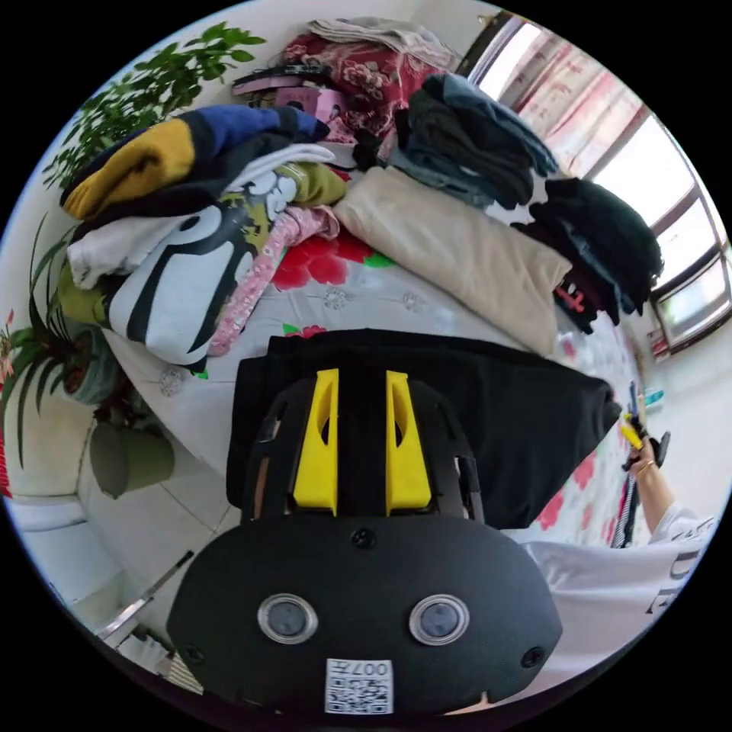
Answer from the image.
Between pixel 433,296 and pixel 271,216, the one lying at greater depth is pixel 433,296.
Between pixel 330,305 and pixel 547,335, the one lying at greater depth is pixel 547,335.
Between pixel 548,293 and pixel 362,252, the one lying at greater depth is pixel 548,293.
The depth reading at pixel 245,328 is 23 centimeters.
